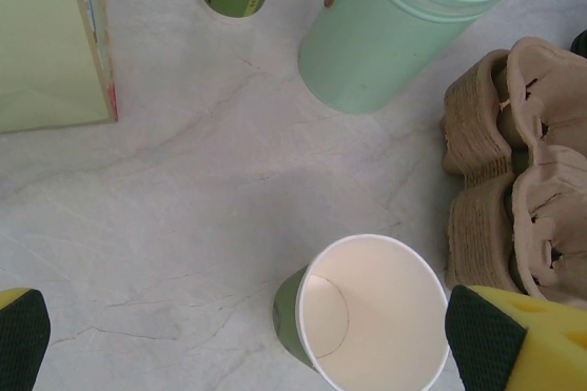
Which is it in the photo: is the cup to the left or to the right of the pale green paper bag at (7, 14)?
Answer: Right
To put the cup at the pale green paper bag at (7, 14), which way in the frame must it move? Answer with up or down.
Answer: Up
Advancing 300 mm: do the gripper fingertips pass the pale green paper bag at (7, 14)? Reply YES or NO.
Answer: YES
